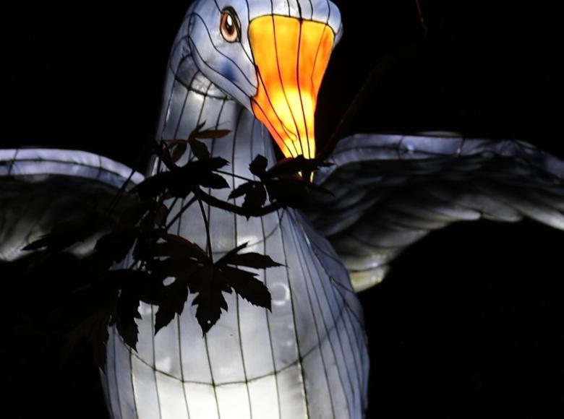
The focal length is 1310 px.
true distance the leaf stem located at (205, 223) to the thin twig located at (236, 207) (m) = 0.04
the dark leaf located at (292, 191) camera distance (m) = 1.64
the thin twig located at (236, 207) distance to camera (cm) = 166
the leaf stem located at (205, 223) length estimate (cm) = 9
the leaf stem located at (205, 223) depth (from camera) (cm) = 166
